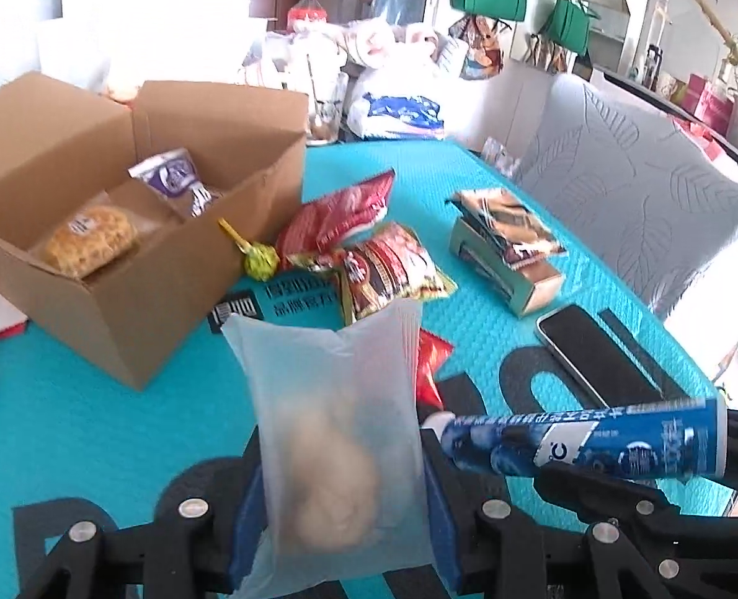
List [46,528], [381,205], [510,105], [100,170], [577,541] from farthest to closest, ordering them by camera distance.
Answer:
[510,105]
[100,170]
[381,205]
[46,528]
[577,541]

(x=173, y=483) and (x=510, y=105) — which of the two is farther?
(x=510, y=105)

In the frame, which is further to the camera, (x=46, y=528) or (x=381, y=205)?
(x=381, y=205)

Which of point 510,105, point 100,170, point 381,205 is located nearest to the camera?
point 381,205

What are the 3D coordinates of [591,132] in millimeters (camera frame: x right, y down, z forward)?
(399, -306, 549)

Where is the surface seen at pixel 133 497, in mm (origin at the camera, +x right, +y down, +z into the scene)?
(-125, 103, 153)

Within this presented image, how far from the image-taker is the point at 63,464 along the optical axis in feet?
0.50

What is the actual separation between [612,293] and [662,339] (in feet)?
0.25

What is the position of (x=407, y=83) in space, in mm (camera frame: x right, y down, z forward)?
(67, -348, 540)

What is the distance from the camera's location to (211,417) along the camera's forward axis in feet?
0.65

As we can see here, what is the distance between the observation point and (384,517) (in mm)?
98

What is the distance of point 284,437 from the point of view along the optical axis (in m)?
0.10

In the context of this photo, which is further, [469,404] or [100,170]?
[100,170]

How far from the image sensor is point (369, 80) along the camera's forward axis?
550mm

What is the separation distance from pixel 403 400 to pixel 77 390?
216mm

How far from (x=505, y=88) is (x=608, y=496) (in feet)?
8.13

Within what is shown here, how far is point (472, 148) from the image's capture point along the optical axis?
2062mm

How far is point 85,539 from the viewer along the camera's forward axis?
51 mm

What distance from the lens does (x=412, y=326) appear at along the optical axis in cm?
12.5

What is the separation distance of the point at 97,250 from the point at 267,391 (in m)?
0.25

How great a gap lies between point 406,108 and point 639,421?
56.8 cm

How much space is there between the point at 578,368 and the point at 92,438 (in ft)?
1.11

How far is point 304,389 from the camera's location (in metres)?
0.10
